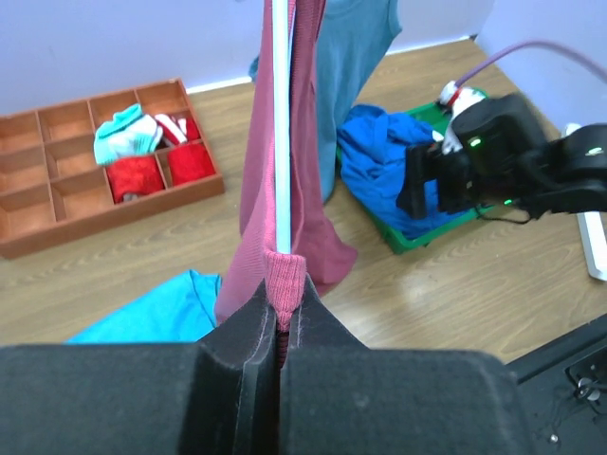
Q: Which sits further from the lens, the spot at pixel (522, 109) or the spot at pixel (225, 123)?
A: the spot at pixel (225, 123)
Q: Okay, the spot at pixel (131, 168) versus the spot at pixel (435, 368): which one's closer to the camera?
A: the spot at pixel (435, 368)
Q: Length of the straight line joining the spot at pixel (394, 279) and the spot at pixel (201, 96)? Report lengths in centimeters. Round it.
A: around 54 centimetres
